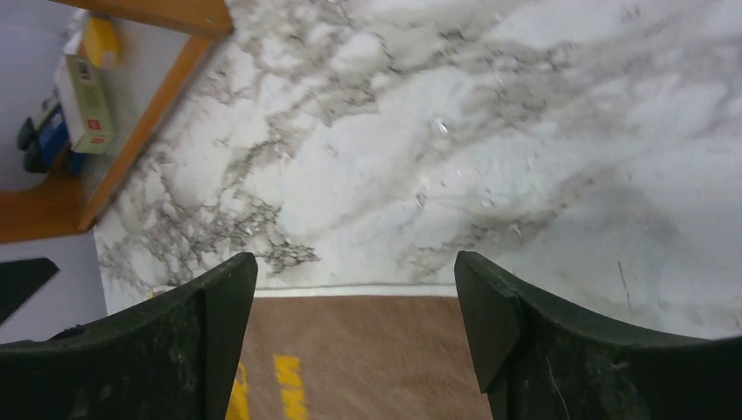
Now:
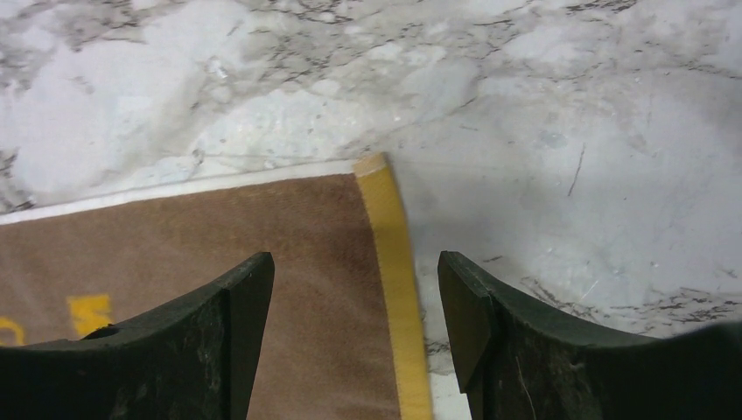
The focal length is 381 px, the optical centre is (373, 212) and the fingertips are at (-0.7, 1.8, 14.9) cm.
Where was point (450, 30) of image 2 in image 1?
[685, 55]
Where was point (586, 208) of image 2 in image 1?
out of view
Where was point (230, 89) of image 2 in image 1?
[450, 140]
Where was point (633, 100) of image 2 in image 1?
out of view
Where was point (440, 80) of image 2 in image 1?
[676, 107]
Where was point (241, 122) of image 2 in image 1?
[460, 168]
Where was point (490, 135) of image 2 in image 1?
out of view
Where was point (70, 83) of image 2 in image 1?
[323, 150]
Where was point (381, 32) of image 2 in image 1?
[601, 72]
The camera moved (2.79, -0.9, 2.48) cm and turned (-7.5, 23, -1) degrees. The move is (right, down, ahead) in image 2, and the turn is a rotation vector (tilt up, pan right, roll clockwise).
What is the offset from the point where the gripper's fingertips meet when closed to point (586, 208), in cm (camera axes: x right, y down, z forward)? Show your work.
Same point in image 1: out of view, so can't triangulate
Depth by eye ≈ 15.1 cm
Right of the camera = (x − centre x) × depth ÷ focal length = (586 − 373) × 15.1 ÷ 381 = 8.4 cm
Down from the camera = (y − centre y) × depth ÷ focal length = (208 − 212) × 15.1 ÷ 381 = -0.2 cm
From the fingertips = (right, down, depth) − fingertips = (8.4, -0.2, 15.1) − (-0.7, 1.8, 14.9) = (9.1, -2.0, 0.2) cm
Between the fingers? no
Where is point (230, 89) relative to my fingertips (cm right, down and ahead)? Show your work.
Same point in image 1: (450, 140)
Lens distortion: small
Without the rotation = (450, 140) rotated by (7.5, -23, 1) degrees = (296, 86)
Parallax in x = 296 − 230 = 66 px
Pixels from centre = 296 − 373 = -77 px
Depth = (focal length × move right − pixels from centre × move ahead) ÷ parallax = (381 × 2.79 − (-77) × 2.48) ÷ 66 = (1062.99 − (-190.96)) ÷ 66 = 1253.95 ÷ 66 = 19.0 cm
Right of the camera = (x − centre x) × depth ÷ focal length = (230 − 373) × 19.0 ÷ 381 = -7.1 cm
Down from the camera = (y − centre y) × depth ÷ focal length = (89 − 212) × 19.0 ÷ 381 = -6.1 cm
From the fingertips = (right, down, depth) − fingertips = (-7.1, -6.1, 19.0) − (-0.7, 1.8, 14.9) = (-6.4, -7.9, 4.1) cm
Between the fingers? no
